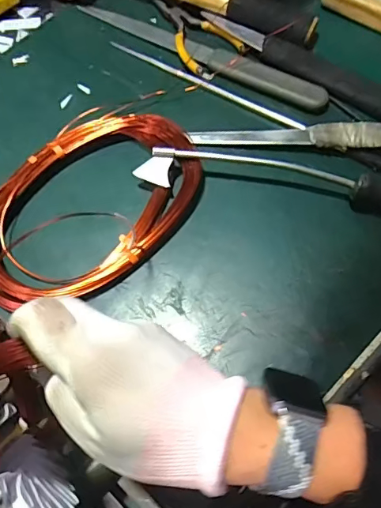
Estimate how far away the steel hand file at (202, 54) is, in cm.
43.8
